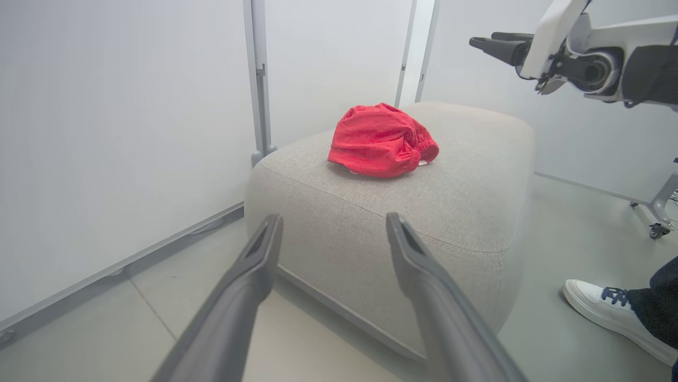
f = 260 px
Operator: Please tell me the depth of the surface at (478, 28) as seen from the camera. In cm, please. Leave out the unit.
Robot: 115.7
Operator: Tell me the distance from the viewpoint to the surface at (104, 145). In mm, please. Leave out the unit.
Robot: 522
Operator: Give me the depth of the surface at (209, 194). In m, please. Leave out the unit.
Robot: 0.789
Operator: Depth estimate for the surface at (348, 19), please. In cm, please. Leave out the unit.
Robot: 103.5
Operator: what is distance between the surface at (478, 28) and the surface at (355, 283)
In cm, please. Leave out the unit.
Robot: 127.9
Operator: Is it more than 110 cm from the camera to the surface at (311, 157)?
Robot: no
